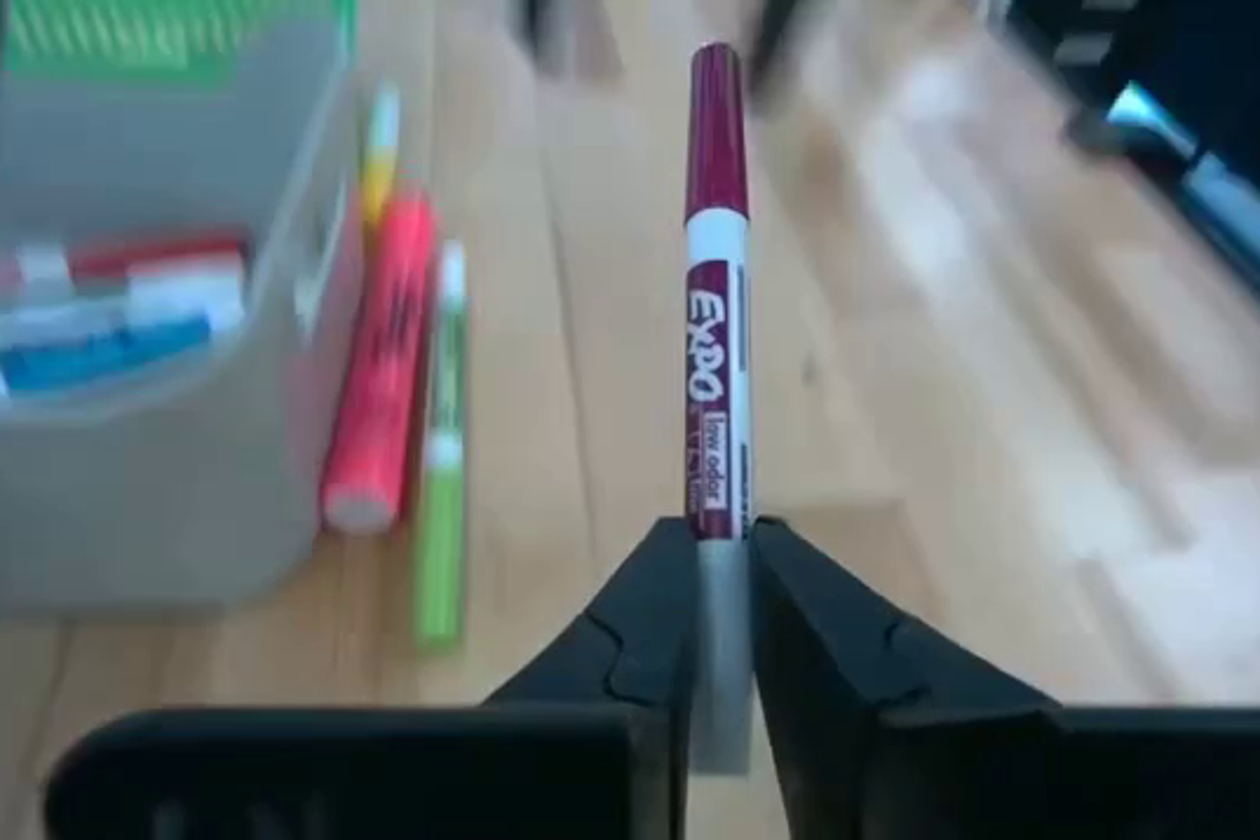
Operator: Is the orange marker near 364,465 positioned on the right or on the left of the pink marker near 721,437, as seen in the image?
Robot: left
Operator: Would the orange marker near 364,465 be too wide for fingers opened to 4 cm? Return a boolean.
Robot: False
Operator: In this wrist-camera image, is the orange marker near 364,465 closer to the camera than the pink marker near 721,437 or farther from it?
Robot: farther
